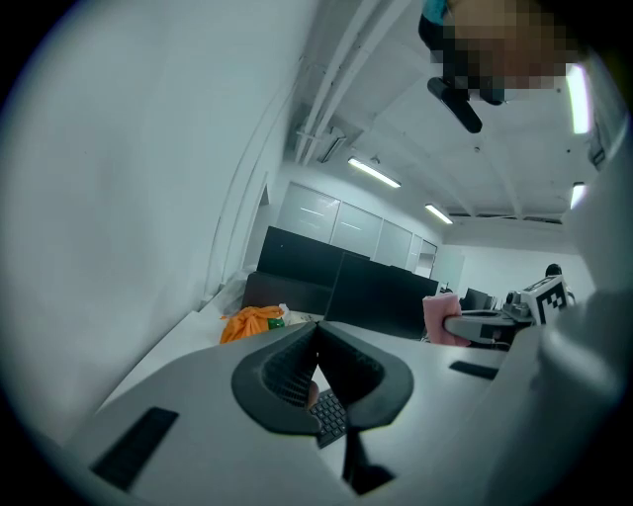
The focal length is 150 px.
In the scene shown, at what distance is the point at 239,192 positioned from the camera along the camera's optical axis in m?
0.905

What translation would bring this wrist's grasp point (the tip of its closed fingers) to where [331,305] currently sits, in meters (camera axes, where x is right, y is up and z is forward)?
(0.052, -0.144, 0.414)

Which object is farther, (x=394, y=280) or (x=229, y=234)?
(x=229, y=234)

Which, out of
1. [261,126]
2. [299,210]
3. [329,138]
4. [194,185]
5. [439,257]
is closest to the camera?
[194,185]

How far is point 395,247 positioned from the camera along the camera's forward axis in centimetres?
363.7

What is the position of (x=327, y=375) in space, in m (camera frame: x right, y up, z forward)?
(0.009, -0.091, 0.091)

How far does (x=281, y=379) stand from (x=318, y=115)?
2445 mm

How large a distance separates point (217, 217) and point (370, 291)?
802mm

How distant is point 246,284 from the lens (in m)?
0.564

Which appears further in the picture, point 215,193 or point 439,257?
point 439,257

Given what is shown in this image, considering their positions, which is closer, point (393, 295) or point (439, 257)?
point (393, 295)

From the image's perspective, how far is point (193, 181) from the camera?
1.276 feet

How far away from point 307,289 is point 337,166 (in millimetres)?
3175

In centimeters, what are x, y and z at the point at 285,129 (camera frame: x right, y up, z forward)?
(-40.6, 166.4, 168.8)

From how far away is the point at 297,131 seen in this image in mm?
1824

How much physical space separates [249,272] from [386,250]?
11.659 ft

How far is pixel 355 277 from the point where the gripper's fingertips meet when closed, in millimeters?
450

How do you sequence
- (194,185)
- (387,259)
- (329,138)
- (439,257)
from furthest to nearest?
1. (439,257)
2. (387,259)
3. (329,138)
4. (194,185)

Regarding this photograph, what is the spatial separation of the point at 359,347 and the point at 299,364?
0.135 ft

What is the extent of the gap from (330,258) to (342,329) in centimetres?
68.1

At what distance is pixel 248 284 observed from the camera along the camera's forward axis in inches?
22.24

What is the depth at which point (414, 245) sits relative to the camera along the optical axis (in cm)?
384.1

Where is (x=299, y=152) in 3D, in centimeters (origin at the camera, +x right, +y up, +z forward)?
(-29.0, 180.6, 242.2)

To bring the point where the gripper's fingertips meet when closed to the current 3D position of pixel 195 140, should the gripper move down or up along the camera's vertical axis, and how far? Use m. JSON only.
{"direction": "up", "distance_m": 0.384}

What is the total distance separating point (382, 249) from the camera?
353.0cm

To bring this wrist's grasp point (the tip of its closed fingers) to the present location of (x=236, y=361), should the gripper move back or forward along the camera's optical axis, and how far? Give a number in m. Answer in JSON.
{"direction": "back", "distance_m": 0.054}

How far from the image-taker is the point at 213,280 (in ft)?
2.683
